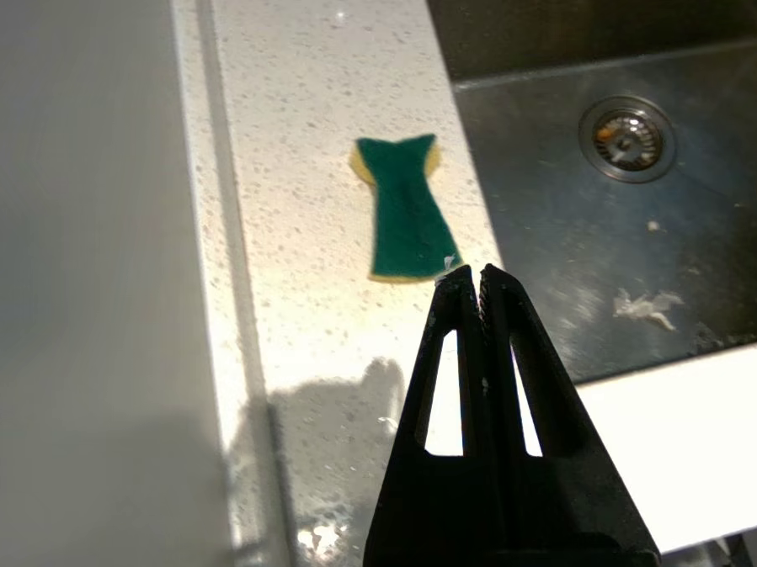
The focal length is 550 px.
Give me the direct distance from the drain strainer near x=626, y=133 to the sponge near x=416, y=253.
(A) 94 centimeters
(B) 44 centimeters
(B) 44 centimeters
check: width of the drain strainer near x=626, y=133 < 5 centimeters?
(A) Yes
(B) No
(B) No
Which sits in front relative to the camera, the sponge near x=416, y=253 or the drain strainer near x=626, y=133?
(A) the drain strainer
(B) the sponge
(B) the sponge
